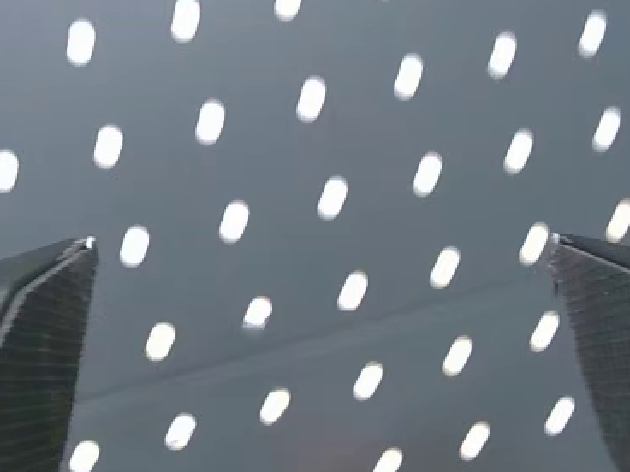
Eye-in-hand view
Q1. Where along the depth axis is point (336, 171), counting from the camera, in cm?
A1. The depth is 14.1 cm.

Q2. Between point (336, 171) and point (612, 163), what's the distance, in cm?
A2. About 6.1 cm apart.

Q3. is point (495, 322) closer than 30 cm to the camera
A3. Yes.

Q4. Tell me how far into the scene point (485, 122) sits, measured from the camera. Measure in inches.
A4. About 5.7 in.

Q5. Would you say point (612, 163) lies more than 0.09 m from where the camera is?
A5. Yes.

